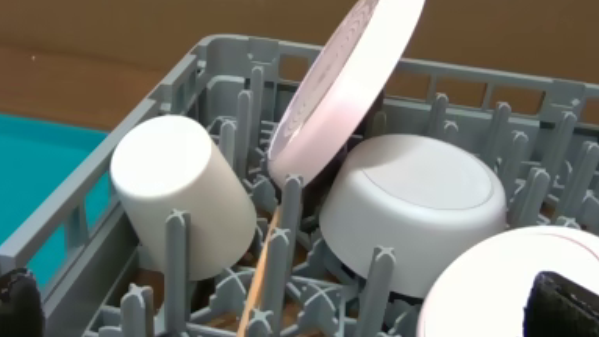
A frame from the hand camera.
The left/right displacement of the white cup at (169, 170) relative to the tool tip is 60 mm left.
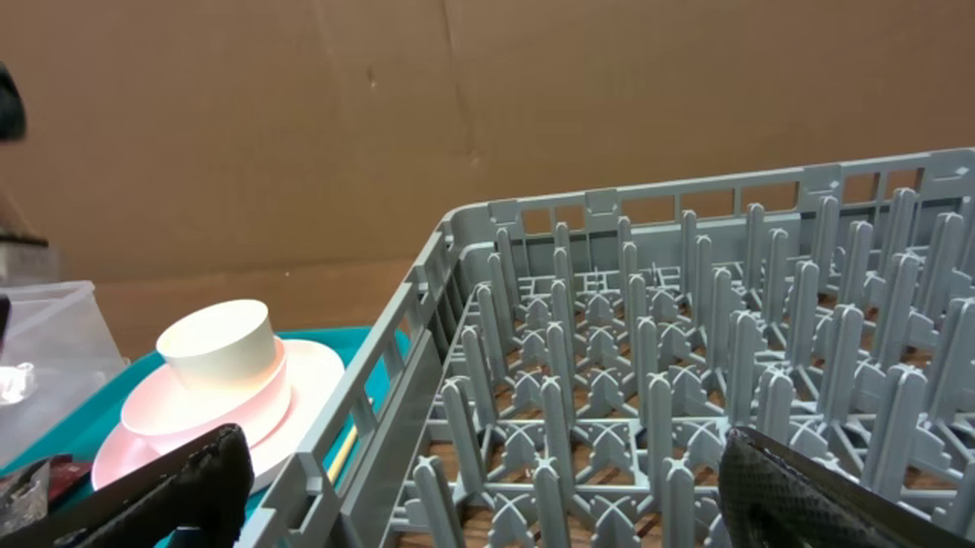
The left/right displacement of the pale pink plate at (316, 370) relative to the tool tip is 143 mm left.
